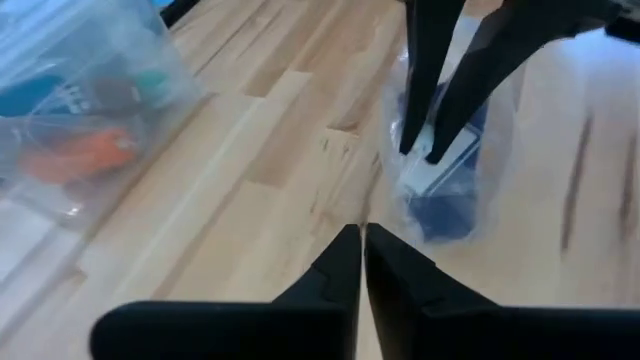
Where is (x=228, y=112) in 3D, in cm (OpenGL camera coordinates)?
(-11.2, 8.5, -38.6)

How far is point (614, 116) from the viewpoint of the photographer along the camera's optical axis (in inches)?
10.84

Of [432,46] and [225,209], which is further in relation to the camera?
[225,209]

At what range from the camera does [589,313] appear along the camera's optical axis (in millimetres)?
34

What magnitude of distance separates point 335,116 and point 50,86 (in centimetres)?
25.9

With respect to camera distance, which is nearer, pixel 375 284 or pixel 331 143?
pixel 375 284

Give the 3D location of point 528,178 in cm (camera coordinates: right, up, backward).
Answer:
(16.7, 0.4, -26.0)

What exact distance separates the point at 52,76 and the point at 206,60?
0.715 ft

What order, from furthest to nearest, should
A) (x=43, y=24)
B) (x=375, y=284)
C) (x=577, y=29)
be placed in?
(x=43, y=24)
(x=577, y=29)
(x=375, y=284)

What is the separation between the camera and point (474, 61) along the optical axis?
0.132 meters

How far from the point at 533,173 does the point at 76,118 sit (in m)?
0.413

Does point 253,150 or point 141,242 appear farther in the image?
point 253,150

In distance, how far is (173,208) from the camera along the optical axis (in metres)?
0.317

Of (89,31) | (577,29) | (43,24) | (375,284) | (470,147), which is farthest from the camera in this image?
(89,31)

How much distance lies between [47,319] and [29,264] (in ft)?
0.240

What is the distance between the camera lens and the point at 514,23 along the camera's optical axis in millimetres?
117

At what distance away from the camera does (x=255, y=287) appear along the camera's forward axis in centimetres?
25.4

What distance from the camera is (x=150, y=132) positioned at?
0.375 metres

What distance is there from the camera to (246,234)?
0.284 meters

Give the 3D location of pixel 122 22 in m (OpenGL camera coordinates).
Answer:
(-0.197, 0.158, -0.315)

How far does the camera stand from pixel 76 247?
31.2 centimetres

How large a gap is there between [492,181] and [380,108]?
0.435 ft

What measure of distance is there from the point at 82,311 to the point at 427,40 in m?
0.328
